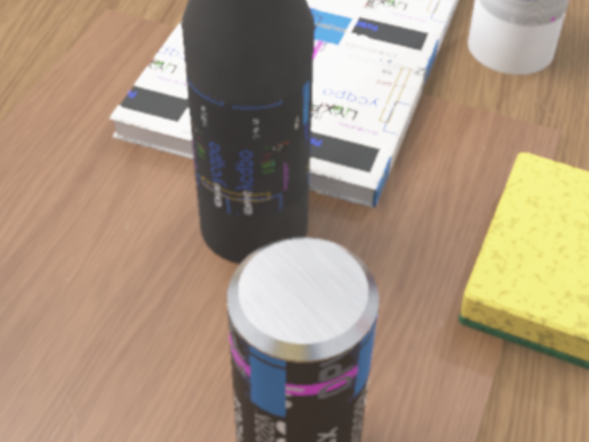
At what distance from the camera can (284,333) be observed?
1.016ft

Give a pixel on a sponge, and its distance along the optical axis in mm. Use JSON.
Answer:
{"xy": [555, 262], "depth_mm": 469}

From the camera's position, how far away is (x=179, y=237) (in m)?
0.51

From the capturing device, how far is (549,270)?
0.47 meters

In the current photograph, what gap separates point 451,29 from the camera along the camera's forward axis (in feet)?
2.10

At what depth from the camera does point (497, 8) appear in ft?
1.90

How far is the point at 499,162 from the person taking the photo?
55.2 cm

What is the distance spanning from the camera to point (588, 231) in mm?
483

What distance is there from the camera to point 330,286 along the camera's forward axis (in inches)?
12.69

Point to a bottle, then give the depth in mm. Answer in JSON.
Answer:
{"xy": [247, 47], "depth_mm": 391}
